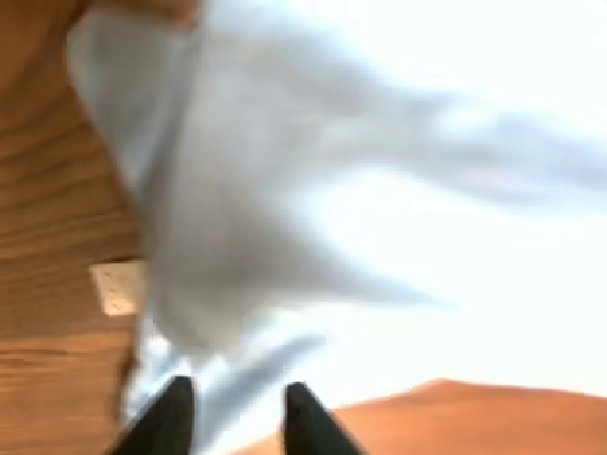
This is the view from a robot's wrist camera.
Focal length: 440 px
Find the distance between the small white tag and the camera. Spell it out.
eighteen centimetres
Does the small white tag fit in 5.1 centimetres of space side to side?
yes
